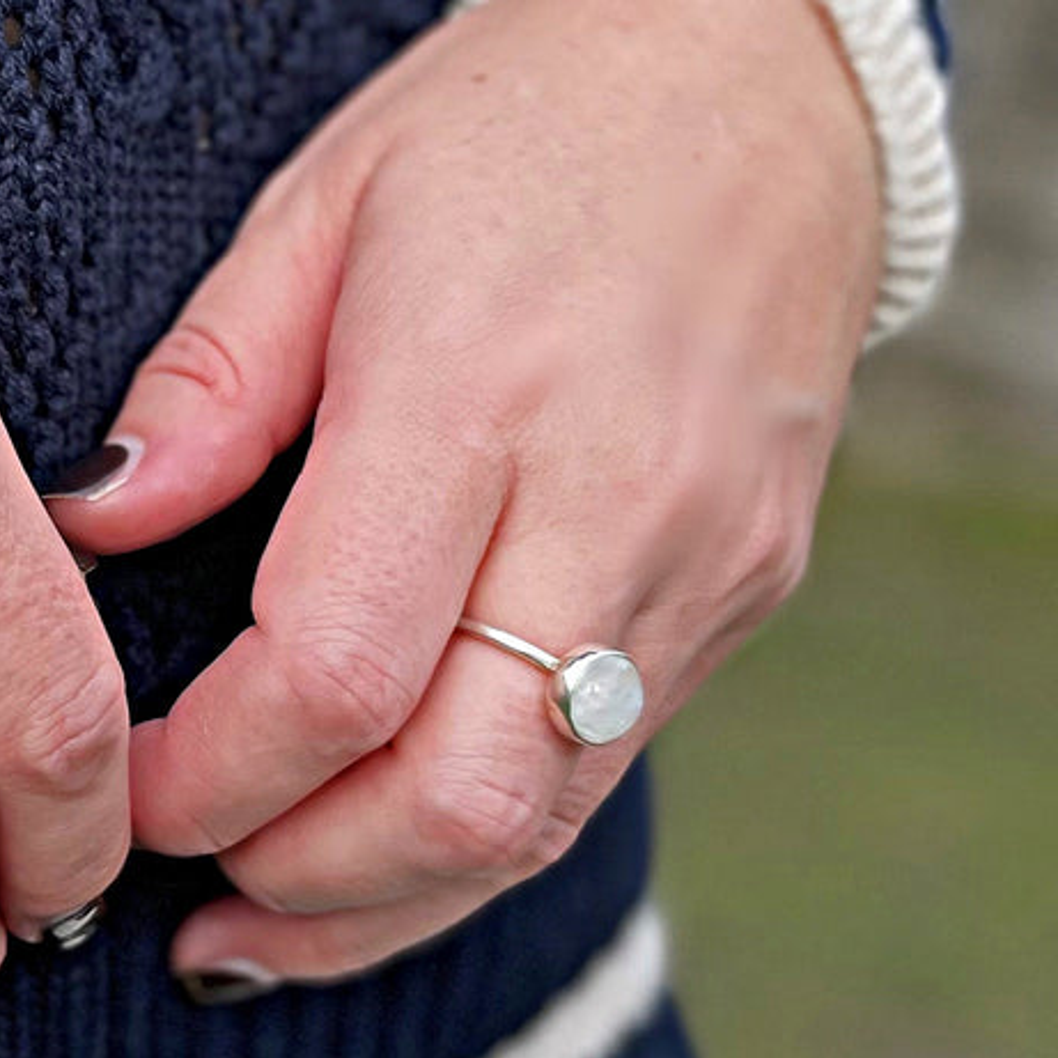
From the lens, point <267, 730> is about 258 millimetres away.
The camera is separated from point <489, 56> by 286 millimetres.
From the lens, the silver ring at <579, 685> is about 263 millimetres away.
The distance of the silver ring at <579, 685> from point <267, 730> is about 30 millimetres.
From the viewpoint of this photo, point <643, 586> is 271 millimetres away.
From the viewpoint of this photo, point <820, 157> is 293 millimetres away.
